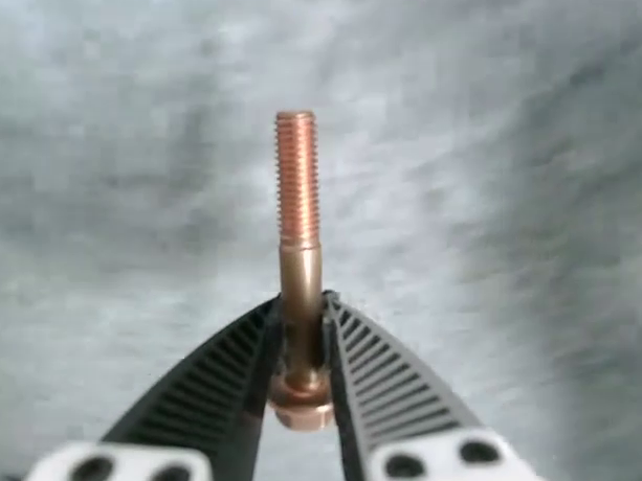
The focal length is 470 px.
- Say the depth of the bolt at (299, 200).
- 4.4 in.
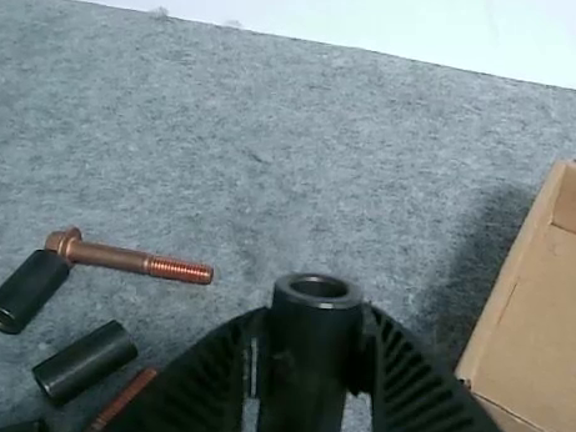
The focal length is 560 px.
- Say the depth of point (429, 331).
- 9.7 in.
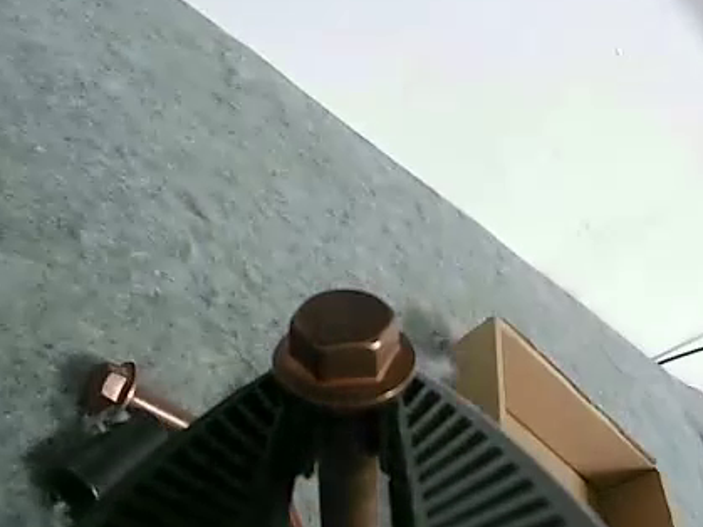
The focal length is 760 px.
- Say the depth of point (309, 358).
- 4.4 in.
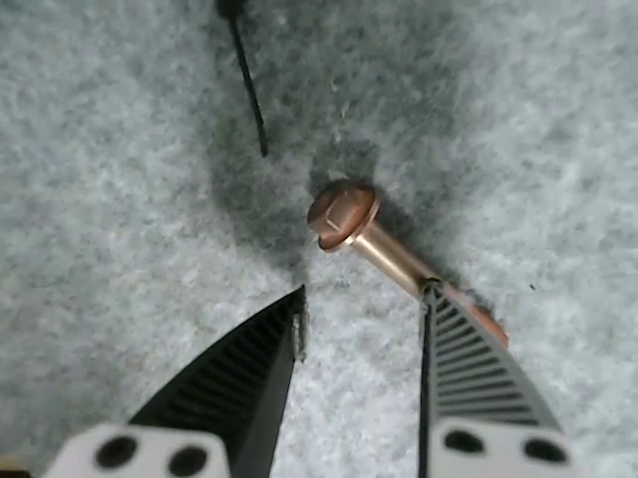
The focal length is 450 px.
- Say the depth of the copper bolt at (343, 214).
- 4.3 in.
